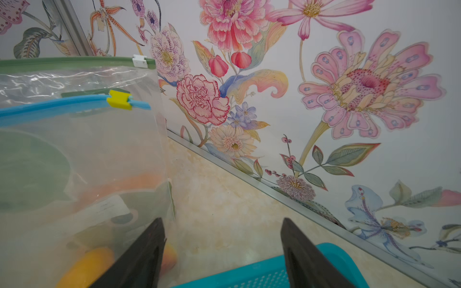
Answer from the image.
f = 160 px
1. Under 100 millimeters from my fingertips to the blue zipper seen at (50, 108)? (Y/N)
N
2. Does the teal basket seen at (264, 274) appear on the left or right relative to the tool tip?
right
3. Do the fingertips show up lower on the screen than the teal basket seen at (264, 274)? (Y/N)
N
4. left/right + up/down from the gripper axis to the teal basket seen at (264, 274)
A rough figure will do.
right 0.05 meters; down 0.17 meters
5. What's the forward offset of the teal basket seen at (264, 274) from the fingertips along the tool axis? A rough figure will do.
0.06 meters
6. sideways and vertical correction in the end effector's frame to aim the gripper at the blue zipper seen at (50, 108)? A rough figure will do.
left 0.17 meters; up 0.04 meters
